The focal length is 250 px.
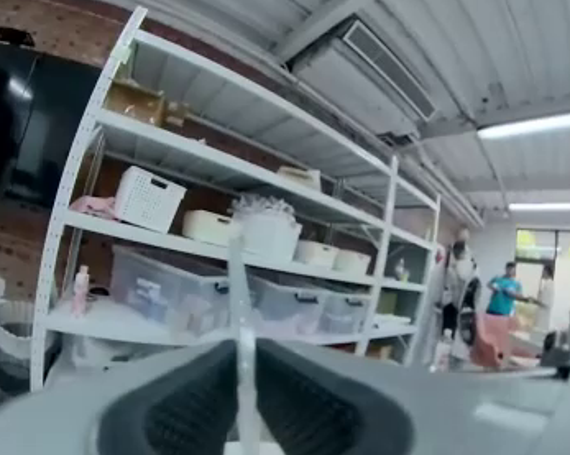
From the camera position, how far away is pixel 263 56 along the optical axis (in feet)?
5.61

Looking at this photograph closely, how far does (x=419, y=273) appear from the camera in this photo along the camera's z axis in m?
2.60

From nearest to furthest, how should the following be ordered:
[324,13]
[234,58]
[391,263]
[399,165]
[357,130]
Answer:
[324,13]
[234,58]
[357,130]
[391,263]
[399,165]

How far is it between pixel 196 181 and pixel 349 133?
5.778 ft

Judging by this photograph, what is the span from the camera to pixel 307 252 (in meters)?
1.53

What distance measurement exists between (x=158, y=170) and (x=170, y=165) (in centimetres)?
14.2

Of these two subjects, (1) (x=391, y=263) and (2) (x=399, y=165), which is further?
(2) (x=399, y=165)

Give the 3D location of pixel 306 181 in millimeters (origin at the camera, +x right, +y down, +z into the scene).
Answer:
(122, -255, 1377)

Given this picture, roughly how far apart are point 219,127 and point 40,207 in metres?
1.20

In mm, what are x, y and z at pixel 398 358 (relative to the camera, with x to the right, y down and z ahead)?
(1240, 1380, 2444)

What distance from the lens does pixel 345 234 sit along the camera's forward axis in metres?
2.53

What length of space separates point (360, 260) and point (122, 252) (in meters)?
1.46

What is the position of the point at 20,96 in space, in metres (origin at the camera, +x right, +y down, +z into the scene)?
(-1.092, -0.572, 0.606)

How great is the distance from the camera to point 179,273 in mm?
909

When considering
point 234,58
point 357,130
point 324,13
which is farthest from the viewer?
point 357,130

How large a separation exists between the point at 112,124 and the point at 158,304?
77.8 centimetres

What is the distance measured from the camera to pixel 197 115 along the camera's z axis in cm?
148.6

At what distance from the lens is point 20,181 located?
2.208ft

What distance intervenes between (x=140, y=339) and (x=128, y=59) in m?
1.30

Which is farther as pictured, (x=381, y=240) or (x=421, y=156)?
(x=421, y=156)

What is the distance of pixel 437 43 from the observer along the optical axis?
158.7cm

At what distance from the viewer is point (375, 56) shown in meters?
1.61

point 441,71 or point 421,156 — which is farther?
point 421,156
